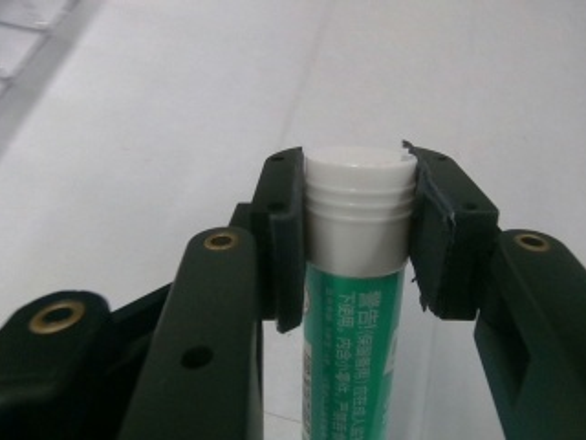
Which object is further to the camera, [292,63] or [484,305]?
[292,63]

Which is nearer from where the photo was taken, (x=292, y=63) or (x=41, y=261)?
(x=41, y=261)

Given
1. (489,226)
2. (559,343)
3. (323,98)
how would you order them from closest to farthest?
1. (559,343)
2. (489,226)
3. (323,98)

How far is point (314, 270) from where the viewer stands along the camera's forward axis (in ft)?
0.331

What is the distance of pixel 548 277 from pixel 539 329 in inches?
0.46

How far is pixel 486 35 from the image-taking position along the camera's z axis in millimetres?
241

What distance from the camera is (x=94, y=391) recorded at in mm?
61

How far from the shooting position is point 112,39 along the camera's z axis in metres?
0.259

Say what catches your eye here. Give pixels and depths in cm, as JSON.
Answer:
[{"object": "green tube", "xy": [356, 303], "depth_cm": 9.6}]

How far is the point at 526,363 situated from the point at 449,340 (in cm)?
10.1

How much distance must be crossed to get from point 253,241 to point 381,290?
3.6 centimetres

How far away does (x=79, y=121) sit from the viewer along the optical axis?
23.2cm

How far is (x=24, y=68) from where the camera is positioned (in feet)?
0.830

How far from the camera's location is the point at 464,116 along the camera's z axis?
214mm

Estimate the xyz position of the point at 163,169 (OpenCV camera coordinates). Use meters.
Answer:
(-0.066, -0.026, 0.213)

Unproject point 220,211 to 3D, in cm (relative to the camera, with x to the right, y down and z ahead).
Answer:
(-3.5, -0.4, 19.9)

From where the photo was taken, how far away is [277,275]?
8.4 cm

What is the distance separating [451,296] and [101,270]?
0.533ft
